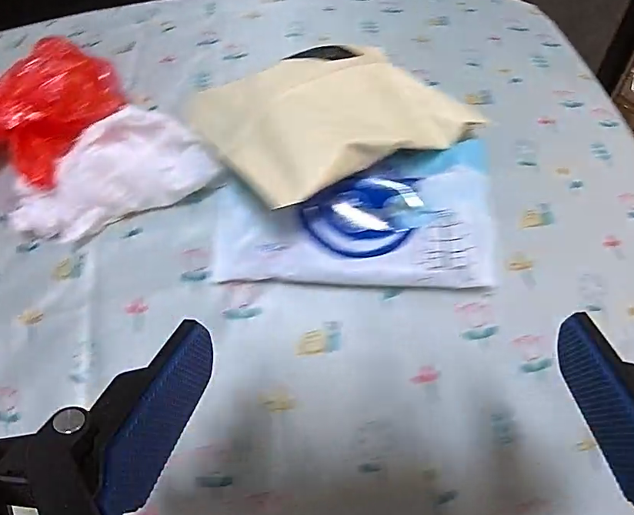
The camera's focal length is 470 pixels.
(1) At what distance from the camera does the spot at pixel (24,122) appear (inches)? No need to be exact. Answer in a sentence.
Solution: It's about 9 inches away.
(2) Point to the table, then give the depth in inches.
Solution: (380,456), 7 inches
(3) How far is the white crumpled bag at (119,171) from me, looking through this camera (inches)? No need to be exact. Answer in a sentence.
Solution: I'd say 9 inches.
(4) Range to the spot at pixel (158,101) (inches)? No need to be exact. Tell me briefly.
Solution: Approximately 11 inches.
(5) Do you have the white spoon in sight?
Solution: Nope
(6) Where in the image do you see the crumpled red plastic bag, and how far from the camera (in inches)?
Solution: (19,117), 9 inches
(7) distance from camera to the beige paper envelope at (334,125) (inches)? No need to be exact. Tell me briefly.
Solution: About 8 inches.
